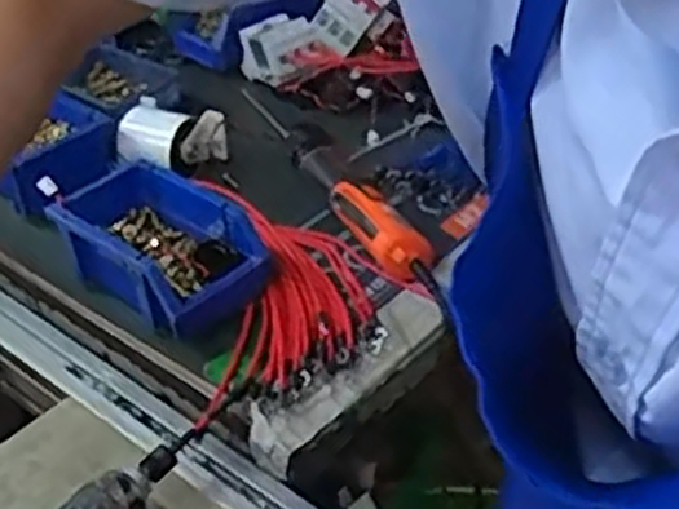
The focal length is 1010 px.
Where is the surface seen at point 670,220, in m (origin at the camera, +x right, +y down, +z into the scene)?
(0.078, -0.008, 0.235)

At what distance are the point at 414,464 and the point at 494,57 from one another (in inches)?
31.97

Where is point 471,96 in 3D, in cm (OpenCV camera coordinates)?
(4.5, -5.4, 34.4)

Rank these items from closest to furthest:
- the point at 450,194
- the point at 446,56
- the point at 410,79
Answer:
the point at 446,56, the point at 450,194, the point at 410,79

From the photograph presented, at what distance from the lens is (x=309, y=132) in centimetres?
99.0

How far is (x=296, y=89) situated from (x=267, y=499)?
1.589ft

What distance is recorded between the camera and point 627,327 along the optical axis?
0.861 feet

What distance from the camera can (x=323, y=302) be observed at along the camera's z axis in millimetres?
791

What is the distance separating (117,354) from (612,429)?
0.530 m

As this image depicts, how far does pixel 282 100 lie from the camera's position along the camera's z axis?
1.067m

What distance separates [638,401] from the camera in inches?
10.78

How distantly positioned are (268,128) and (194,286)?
248mm

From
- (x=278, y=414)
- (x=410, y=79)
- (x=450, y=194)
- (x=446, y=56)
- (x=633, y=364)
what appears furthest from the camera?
(x=410, y=79)

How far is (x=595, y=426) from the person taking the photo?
38.2cm

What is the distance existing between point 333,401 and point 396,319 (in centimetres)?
9.2

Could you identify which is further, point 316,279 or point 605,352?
point 316,279

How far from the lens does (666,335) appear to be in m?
0.249

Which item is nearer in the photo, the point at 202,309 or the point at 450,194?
the point at 202,309

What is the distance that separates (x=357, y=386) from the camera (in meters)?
0.735

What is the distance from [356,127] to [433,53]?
72.0cm

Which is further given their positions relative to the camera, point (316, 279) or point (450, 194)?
point (450, 194)

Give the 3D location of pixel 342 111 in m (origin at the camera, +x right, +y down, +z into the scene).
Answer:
(0.003, -0.148, 1.049)

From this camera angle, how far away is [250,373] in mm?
737
